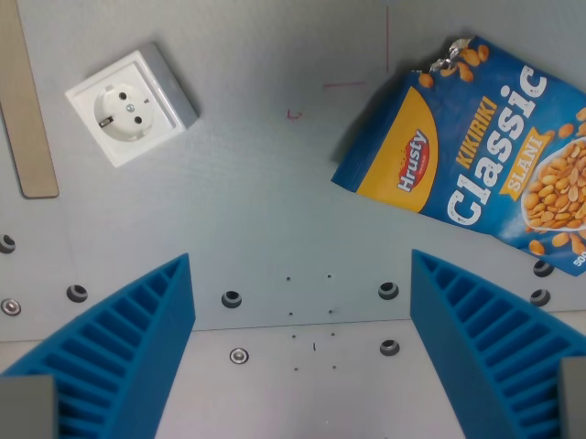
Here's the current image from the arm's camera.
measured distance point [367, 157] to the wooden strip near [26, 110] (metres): 0.339
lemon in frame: no
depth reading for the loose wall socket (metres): 0.490
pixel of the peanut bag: [485, 151]
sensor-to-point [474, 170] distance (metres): 0.519
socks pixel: not in the image
